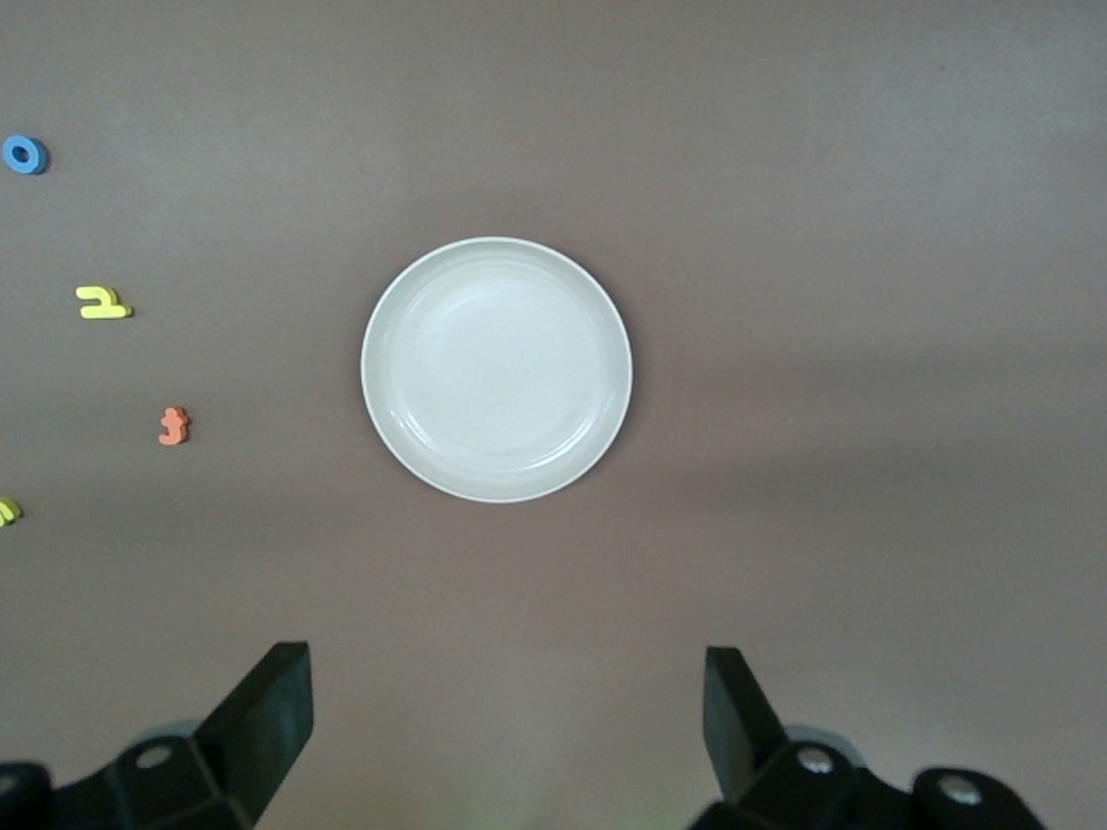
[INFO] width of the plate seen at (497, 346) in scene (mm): 197
